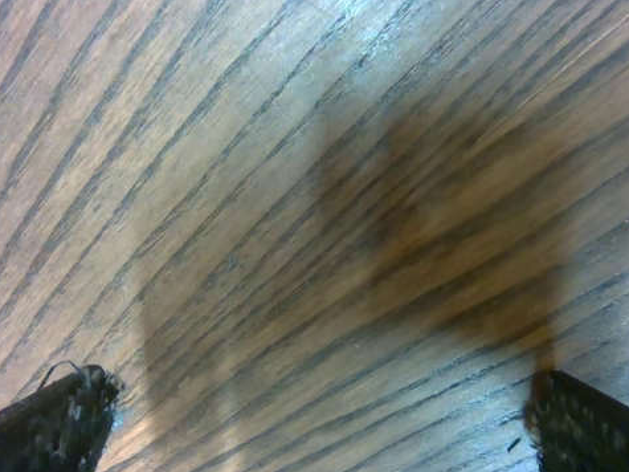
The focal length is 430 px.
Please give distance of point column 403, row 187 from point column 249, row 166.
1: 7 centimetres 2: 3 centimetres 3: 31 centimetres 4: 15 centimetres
2
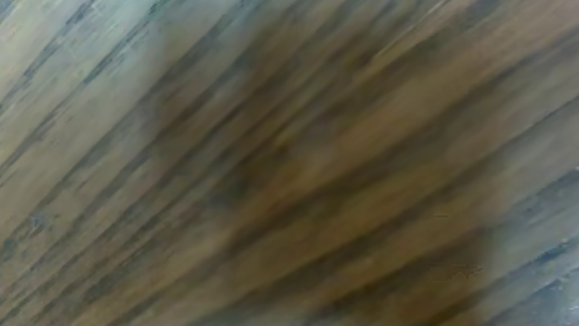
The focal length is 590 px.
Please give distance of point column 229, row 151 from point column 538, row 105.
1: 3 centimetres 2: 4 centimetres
2
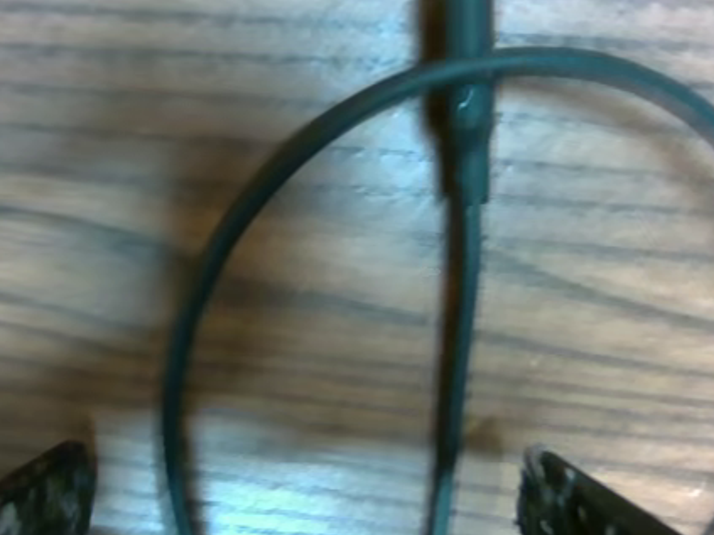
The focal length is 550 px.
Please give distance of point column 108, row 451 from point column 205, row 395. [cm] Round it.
2 centimetres
